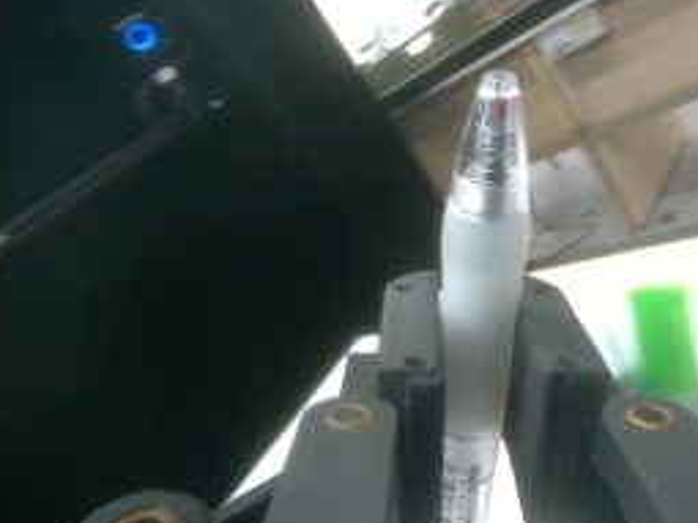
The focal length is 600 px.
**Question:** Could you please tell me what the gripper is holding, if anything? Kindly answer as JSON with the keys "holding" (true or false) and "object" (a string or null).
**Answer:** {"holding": true, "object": "pen"}

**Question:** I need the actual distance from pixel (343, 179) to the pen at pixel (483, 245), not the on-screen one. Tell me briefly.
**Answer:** About 1.40 m, straight-line.

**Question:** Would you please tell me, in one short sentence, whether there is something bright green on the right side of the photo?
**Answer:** Yes, there is a bright green object on the right side.

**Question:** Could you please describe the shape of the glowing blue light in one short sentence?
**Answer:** The glowing blue light is shaped like a ring.

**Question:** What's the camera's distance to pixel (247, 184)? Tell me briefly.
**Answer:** 1.44 m, roughly.

